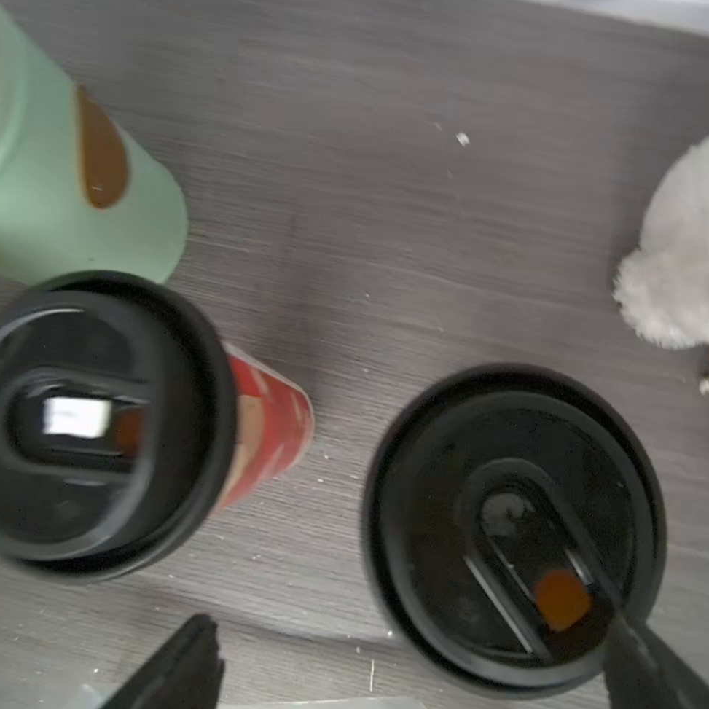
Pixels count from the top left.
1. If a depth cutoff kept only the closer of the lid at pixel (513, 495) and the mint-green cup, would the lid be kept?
yes
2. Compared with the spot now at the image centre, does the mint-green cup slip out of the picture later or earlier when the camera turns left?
later
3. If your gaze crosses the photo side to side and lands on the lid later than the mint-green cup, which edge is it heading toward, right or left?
right
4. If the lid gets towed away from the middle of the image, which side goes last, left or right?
left
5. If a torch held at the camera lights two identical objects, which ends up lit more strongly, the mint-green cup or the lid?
the lid
